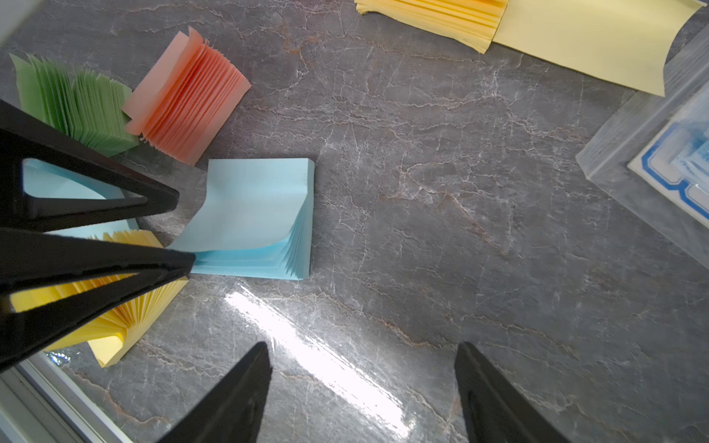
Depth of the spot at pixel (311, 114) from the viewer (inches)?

about 7.6in

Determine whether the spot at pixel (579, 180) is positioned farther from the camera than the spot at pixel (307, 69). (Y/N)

N

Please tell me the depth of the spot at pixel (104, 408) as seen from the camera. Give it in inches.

about 7.2in

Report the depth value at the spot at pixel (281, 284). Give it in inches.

about 7.0in

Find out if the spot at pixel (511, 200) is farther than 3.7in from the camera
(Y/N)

Y

